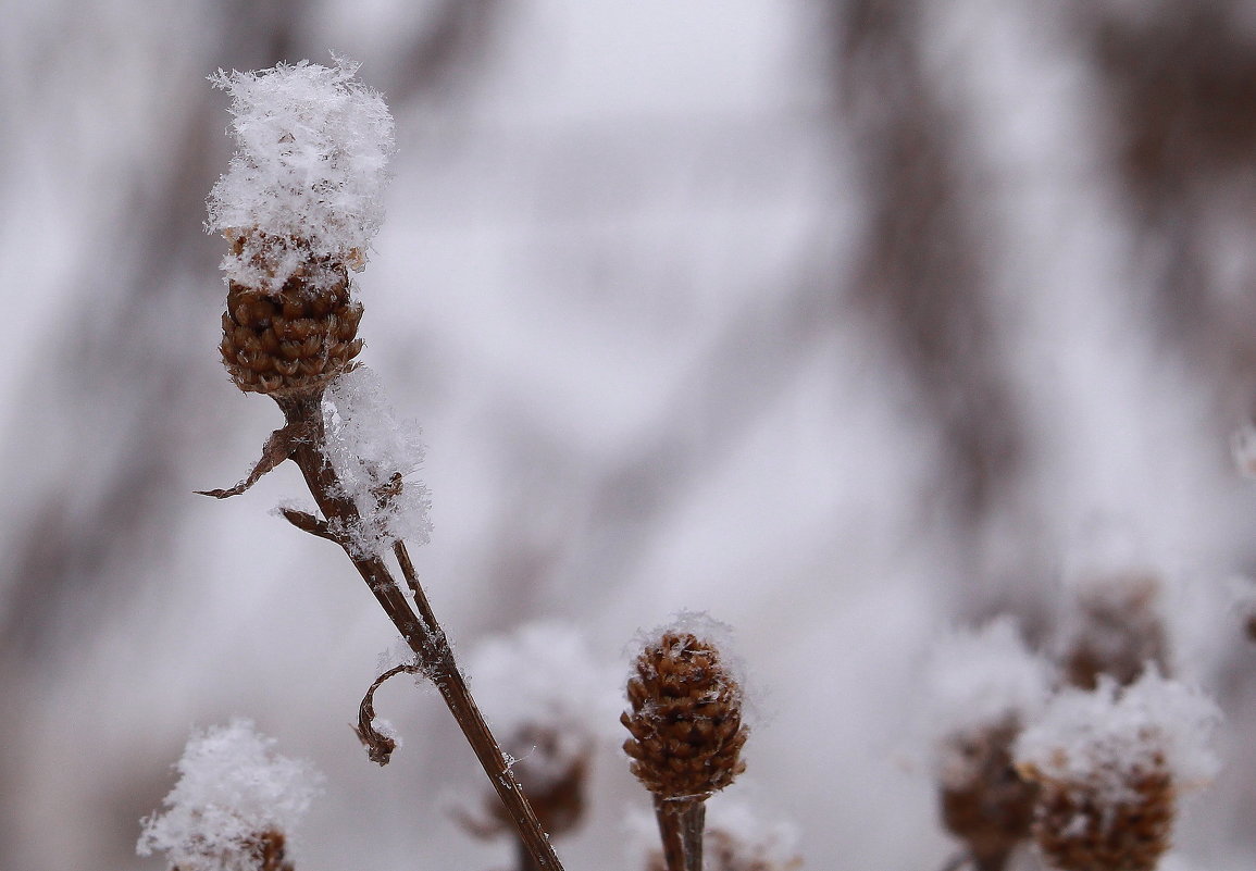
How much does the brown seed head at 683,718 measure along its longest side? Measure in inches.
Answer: 0.6
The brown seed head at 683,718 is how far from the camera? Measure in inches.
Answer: 4.7
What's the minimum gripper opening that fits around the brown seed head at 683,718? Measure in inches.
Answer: 0.4
